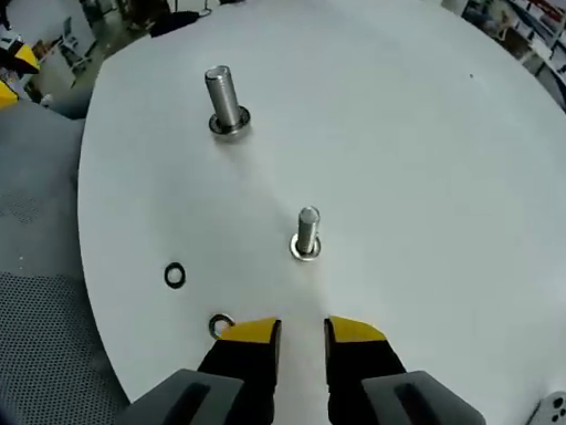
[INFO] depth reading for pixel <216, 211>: 171mm
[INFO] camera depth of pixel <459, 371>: 110mm
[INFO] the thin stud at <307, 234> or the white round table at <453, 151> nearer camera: The thin stud
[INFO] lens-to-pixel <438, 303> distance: 135mm
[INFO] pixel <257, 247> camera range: 159mm
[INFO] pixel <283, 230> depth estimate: 163mm
